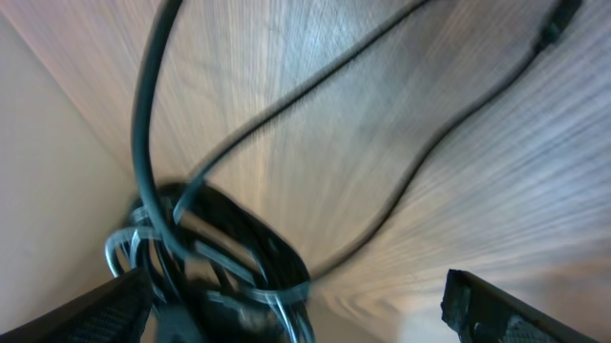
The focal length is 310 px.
Seen from the camera, the surface at [514, 223] lies at a depth of eight inches.
The range from the camera to the surface at [486, 207] is eight inches.
The segment joining the surface at [326, 127] and the surface at [486, 207] has a length of five inches.
Of the surface at [384, 247] and the surface at [521, 160], nearest the camera position is the surface at [521, 160].
The camera is separated from the surface at [362, 101] by eight inches.
